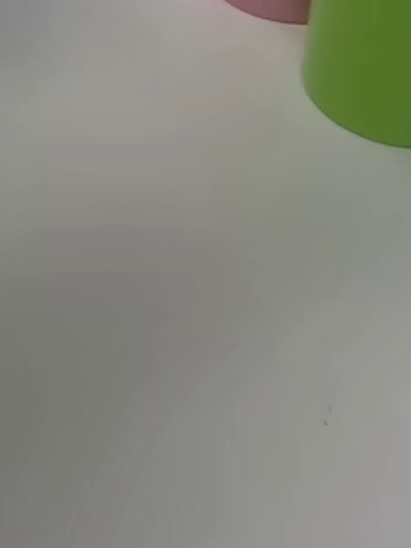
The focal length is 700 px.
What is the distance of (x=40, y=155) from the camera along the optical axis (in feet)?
1.452

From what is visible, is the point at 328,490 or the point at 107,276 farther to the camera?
the point at 107,276

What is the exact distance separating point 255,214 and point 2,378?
6.73 inches

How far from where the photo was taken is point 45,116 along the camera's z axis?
466 millimetres

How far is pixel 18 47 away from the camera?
0.512 meters

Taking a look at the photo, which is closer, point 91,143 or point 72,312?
point 72,312

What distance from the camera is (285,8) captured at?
0.542 m

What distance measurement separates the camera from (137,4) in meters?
0.559

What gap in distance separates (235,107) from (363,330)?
0.634 feet

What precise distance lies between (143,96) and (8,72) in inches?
3.91

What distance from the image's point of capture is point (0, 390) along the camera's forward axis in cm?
34.6

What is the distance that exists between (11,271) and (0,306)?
0.024 metres

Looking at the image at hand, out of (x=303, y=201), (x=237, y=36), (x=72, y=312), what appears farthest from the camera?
(x=237, y=36)

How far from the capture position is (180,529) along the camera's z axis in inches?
12.31

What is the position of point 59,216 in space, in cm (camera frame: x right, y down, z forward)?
(-8.5, -3.4, 41.2)

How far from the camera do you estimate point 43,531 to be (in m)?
0.310

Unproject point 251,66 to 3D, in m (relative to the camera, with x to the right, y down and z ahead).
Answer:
(0.035, -0.157, 0.516)

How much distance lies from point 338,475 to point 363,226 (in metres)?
0.157

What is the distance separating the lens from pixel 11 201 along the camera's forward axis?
418 millimetres

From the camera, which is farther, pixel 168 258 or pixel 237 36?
pixel 237 36

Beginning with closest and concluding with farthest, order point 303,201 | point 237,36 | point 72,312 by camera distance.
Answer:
1. point 72,312
2. point 303,201
3. point 237,36

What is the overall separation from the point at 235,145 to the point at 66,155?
11.0 centimetres

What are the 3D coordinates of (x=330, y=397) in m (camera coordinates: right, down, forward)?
(0.062, 0.061, 0.353)
